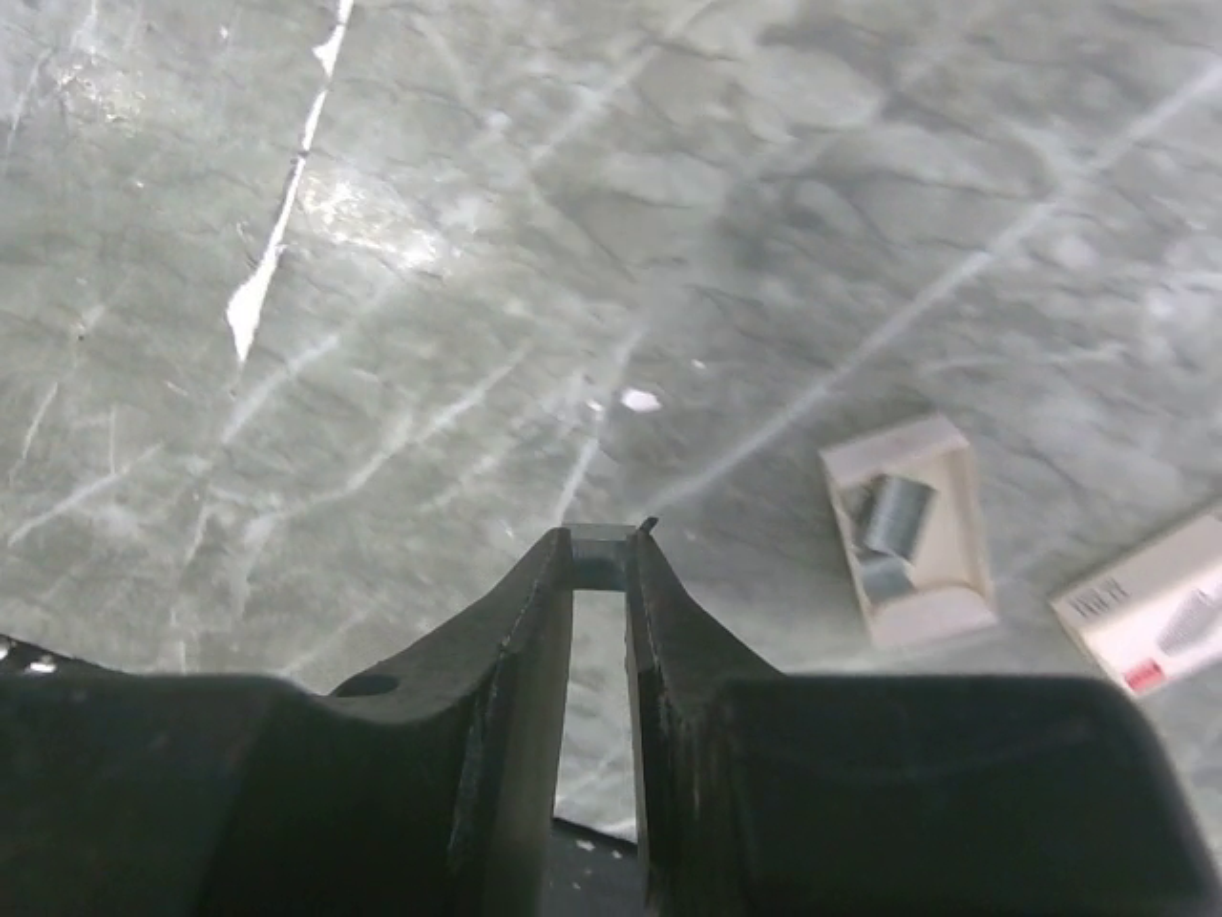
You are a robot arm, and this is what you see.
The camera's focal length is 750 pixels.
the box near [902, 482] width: 3.4 cm
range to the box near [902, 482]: 18.1 cm
